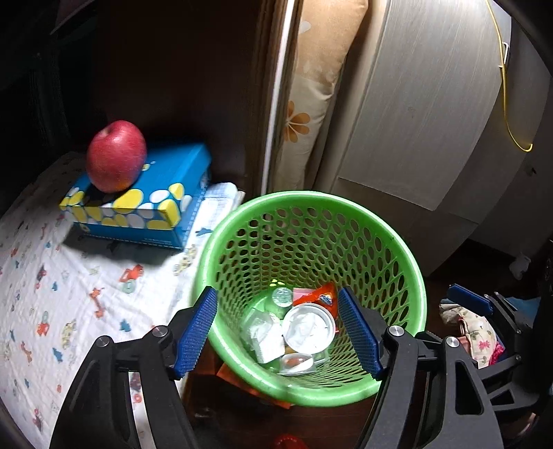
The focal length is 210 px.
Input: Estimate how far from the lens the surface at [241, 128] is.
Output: Approximately 27.9 centimeters
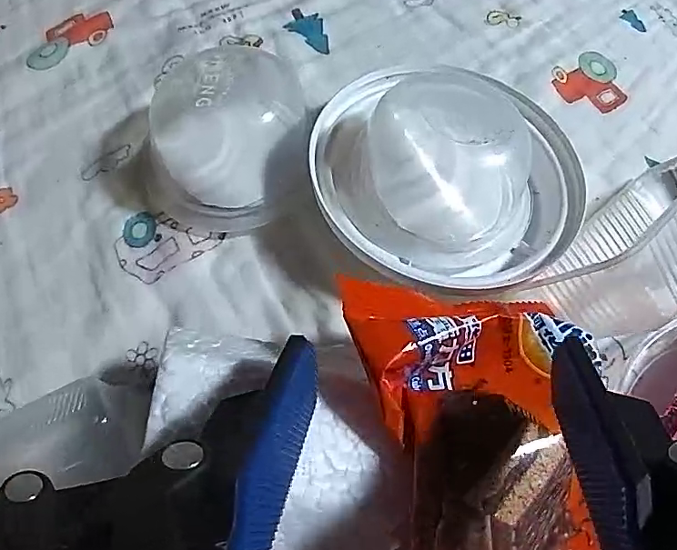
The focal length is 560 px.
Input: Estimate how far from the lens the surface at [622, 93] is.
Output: Approximately 22.4 centimeters
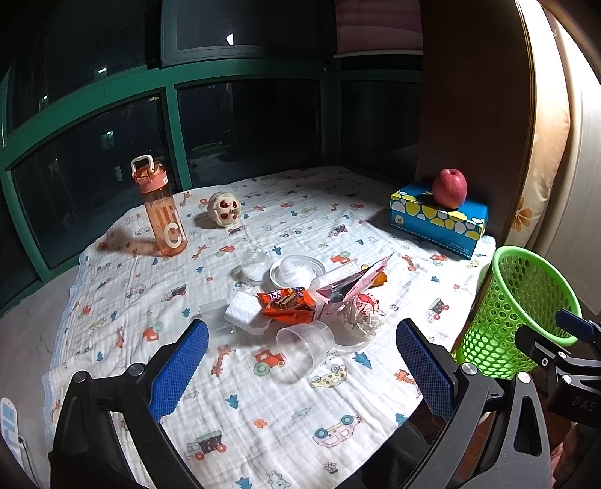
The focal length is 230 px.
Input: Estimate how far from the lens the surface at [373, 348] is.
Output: Approximately 27.8 centimeters
